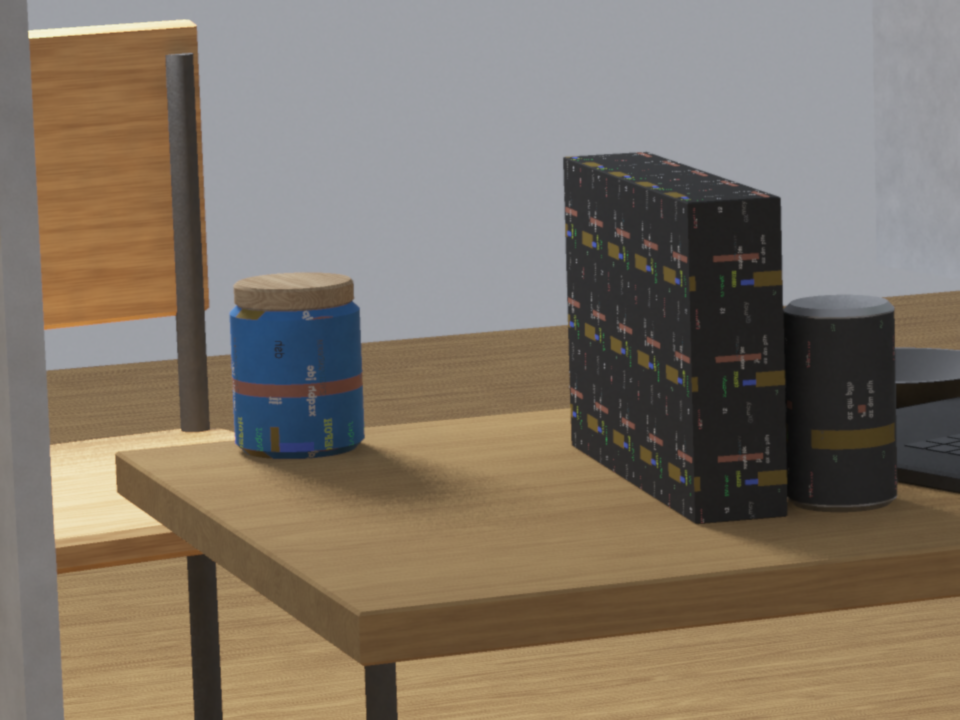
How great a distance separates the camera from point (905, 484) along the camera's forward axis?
2.365 m

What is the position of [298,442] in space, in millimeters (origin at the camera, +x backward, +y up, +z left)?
(-2505, -54, 118)

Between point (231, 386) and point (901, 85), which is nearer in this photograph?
point (231, 386)

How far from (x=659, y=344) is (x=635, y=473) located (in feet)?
0.351

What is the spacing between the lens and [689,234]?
2.239 m

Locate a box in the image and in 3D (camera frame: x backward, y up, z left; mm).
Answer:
(677, 333), at (-2273, 16, -116)

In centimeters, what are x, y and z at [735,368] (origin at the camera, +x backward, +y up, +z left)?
(-225.8, -0.5, -15.0)

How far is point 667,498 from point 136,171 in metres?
1.400

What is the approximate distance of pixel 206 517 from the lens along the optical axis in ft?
7.719

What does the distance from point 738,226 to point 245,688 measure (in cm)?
240.6

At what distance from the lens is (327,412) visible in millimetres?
2507

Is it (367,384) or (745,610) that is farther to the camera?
(367,384)

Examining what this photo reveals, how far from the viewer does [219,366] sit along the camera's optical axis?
271.83 inches

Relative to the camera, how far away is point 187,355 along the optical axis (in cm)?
366.2

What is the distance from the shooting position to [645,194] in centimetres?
231.8

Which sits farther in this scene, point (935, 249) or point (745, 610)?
point (935, 249)

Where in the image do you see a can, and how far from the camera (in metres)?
(840, 402), 2.273 metres

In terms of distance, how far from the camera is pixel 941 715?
170.81 inches

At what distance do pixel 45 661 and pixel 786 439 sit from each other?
1.711 ft
